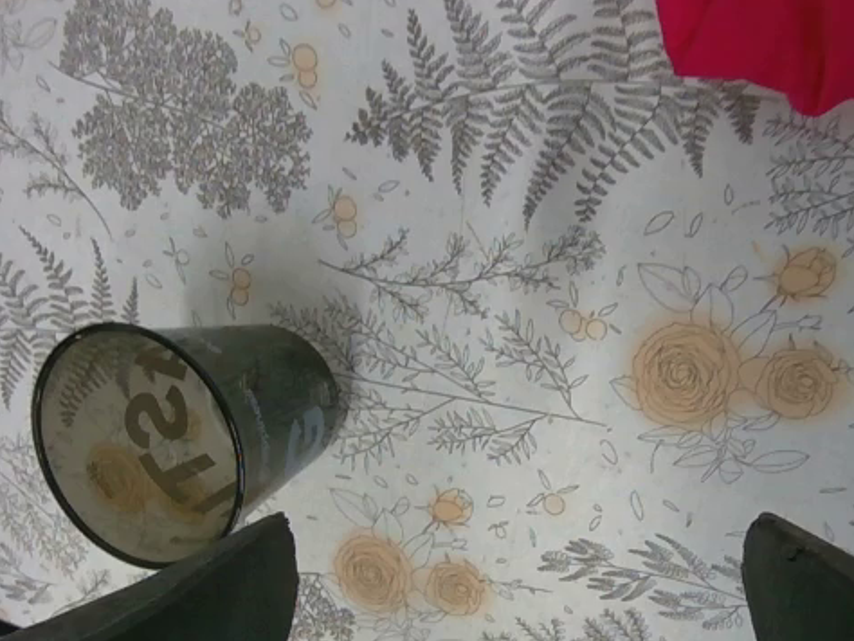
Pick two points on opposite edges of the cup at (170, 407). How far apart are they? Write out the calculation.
Real span ≈ 7.9 cm
Endpoints: (98, 324), (253, 504)
Span in pixels = √((253 − 98)² + (504 − 324)²) = 238 px
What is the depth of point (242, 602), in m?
0.120
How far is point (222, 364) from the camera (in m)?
0.264
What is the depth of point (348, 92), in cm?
30.7
